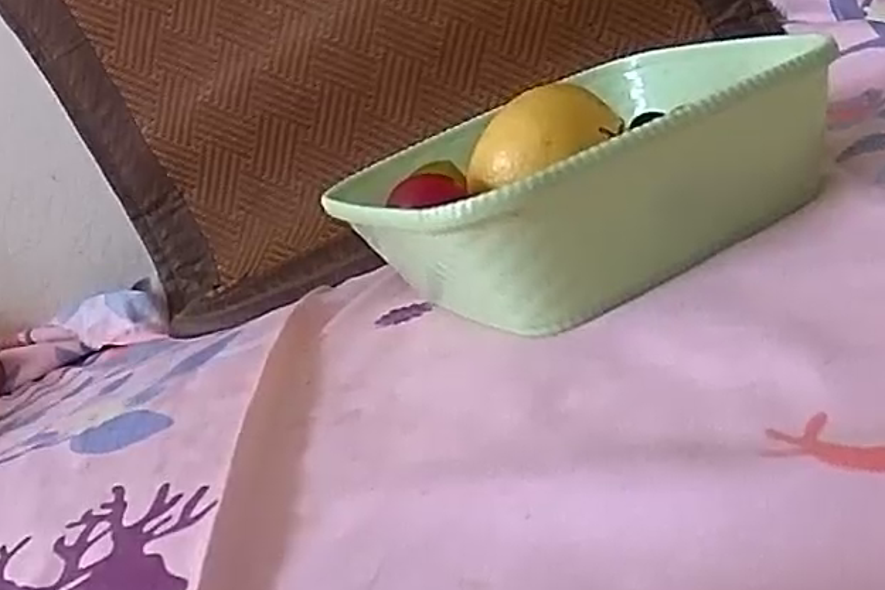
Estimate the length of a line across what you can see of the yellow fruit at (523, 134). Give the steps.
True size ≈ 5.2 cm
Edges: (469, 160), (599, 100)
Size in pixels = √((599 - 469)² + (160 - 100)²) = 143 px
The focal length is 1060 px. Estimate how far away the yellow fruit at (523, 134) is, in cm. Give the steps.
Depth = focal length × true size / size in pixels = 1060 × 5.2 / 143 = 38.5 cm
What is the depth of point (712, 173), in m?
0.329
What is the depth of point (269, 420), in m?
0.361
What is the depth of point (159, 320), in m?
0.611
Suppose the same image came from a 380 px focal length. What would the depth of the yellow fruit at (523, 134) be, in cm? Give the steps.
Depth = focal length × true size / size in pixels = 380 × 5.2 / 143 = 13.8 cm
